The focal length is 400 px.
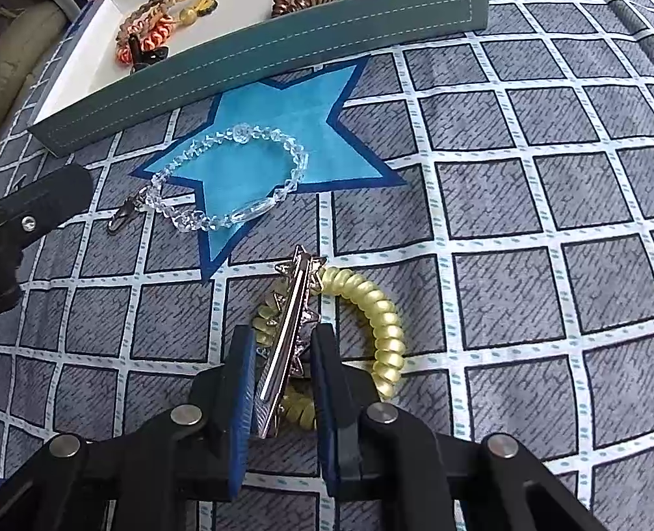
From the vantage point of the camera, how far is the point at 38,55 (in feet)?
2.355

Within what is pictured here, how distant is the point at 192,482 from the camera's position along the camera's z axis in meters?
0.063

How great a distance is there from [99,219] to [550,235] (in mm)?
211

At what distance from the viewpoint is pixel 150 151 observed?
0.199 meters

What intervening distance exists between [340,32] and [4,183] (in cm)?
28.6

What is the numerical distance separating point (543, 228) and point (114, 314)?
180 mm

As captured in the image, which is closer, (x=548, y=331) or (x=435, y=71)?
(x=548, y=331)

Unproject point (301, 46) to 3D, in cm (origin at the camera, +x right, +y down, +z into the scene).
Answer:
(-1.1, -11.1, 18.2)

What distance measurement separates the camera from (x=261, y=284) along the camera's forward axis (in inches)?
5.89

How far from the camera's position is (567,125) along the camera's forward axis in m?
0.145

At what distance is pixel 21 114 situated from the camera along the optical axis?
28.6cm

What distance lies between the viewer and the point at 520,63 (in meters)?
0.165

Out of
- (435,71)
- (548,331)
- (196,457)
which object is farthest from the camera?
(435,71)

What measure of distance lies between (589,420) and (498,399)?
0.111ft

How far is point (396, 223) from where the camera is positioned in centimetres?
14.7

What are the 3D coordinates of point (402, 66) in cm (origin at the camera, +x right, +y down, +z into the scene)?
(4.0, -9.8, 18.1)

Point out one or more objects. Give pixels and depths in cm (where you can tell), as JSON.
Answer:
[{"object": "silver star hair clip", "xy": [288, 334], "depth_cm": 12.7}, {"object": "yellow coil hair tie", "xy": [376, 314]}, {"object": "clear bead bracelet", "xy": [226, 178]}, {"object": "grey-green tray", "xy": [265, 54], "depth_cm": 18.4}]

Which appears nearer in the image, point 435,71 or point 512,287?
point 512,287
